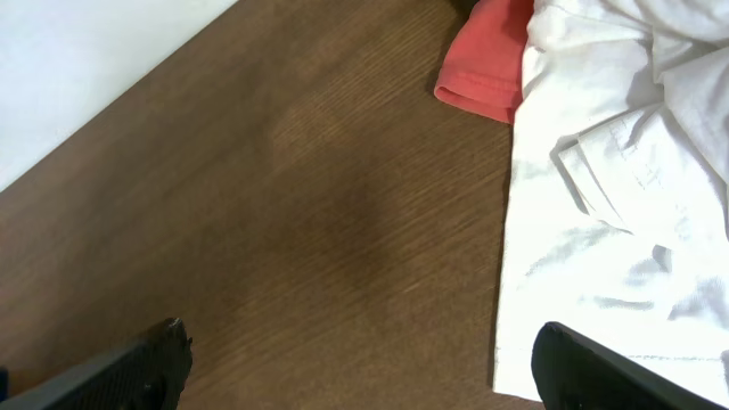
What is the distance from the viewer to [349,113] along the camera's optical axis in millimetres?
238

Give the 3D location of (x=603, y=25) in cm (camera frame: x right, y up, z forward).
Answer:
(11.6, 8.5, 17.5)

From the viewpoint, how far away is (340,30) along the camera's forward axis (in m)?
0.253

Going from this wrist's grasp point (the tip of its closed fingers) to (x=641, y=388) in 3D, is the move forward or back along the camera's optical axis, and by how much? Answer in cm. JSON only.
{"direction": "back", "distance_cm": 3.4}

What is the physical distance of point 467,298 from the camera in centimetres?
19.3

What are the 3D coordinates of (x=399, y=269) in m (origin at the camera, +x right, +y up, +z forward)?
(0.021, -0.037, 0.208)

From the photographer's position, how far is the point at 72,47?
10.76 inches

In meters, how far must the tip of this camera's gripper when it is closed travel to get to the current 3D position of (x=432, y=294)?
0.112

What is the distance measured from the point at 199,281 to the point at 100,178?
140mm

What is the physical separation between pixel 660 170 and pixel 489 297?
9.4 centimetres

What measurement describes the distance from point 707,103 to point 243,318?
257mm

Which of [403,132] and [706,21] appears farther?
[403,132]

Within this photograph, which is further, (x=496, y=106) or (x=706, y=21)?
(x=496, y=106)

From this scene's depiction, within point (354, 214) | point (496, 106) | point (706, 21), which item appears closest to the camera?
point (706, 21)

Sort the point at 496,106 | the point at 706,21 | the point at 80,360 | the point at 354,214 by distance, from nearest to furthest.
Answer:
the point at 706,21
the point at 496,106
the point at 354,214
the point at 80,360

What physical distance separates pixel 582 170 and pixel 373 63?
5.48 inches

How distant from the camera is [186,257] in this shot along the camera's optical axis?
259 millimetres

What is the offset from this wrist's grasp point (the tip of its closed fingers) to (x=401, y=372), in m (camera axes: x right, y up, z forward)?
(0.022, -0.056, 0.102)

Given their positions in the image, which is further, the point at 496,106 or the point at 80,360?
the point at 80,360

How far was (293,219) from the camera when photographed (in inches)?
9.33

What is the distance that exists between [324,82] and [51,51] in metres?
0.206

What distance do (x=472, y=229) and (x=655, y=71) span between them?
109 mm

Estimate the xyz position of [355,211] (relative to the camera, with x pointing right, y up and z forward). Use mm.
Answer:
(-3, -5, 223)

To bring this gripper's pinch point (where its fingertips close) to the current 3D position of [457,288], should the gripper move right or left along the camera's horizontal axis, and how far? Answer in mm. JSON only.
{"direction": "right", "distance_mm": 51}

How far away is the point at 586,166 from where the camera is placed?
0.573 ft

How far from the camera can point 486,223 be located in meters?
0.197

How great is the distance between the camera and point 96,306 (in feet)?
0.917
